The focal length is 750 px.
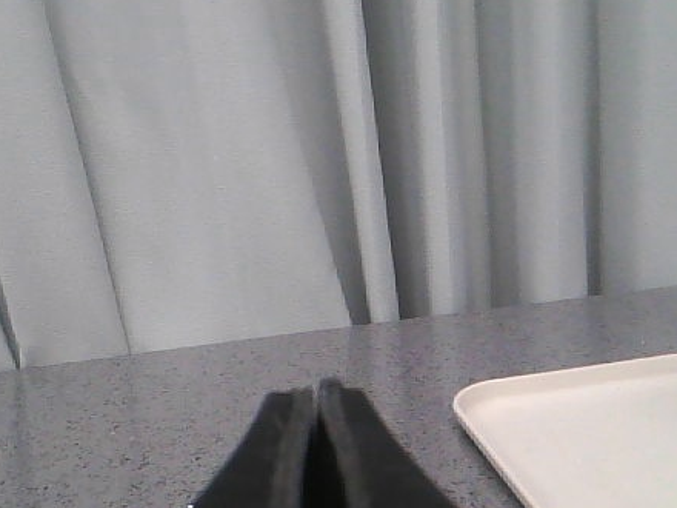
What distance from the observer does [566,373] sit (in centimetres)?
45.5

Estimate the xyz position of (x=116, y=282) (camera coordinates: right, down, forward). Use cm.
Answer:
(-18.6, 2.4, 62.5)

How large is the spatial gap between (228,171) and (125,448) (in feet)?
0.829

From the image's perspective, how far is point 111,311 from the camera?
2.020 ft

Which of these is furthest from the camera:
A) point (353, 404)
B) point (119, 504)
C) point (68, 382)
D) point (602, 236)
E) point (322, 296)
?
point (602, 236)

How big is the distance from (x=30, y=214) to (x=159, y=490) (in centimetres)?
28.6

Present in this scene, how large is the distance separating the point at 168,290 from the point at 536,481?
368 mm

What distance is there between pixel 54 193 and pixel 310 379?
0.248 metres

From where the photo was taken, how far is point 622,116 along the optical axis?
681mm

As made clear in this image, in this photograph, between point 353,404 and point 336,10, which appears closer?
point 353,404

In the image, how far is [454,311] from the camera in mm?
676

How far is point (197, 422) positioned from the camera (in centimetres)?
47.2

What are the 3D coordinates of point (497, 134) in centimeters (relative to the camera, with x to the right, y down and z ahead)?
(14.1, -10.6, 67.9)

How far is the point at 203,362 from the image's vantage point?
1.907 ft

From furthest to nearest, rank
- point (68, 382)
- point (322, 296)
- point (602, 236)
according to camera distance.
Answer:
point (602, 236)
point (322, 296)
point (68, 382)

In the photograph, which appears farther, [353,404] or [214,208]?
[214,208]

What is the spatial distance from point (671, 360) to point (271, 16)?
1.270ft

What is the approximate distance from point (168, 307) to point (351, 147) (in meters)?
0.204

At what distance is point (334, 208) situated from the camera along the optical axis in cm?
65.2

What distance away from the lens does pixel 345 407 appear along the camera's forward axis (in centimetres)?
11.2

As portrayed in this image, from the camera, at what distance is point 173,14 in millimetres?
592

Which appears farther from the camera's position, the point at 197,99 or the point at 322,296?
the point at 322,296

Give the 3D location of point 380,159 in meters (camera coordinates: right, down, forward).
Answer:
(0.037, -0.082, 0.657)
